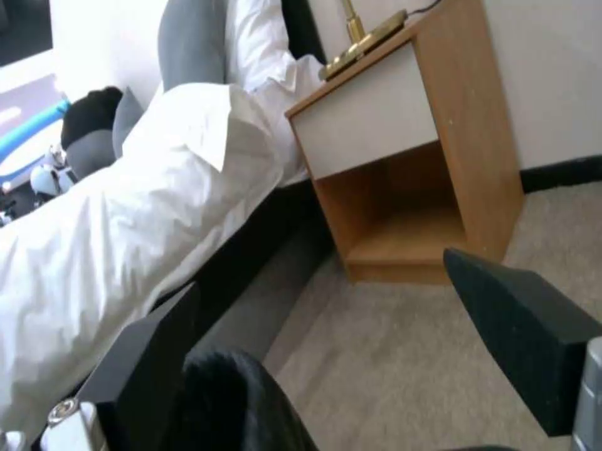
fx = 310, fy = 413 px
Find the distance between the surface at x=544, y=350 and the camera. Answer in m. Leave out the unit.
0.079
Depth check: which is nearer the camera, the surface at x=80, y=282 or the surface at x=389, y=366?
surface at x=80, y=282
In three-dimensional space, how far apart are the surface at x=579, y=64 and the surface at x=474, y=27? Answer in m. Leave out the unit.
0.218
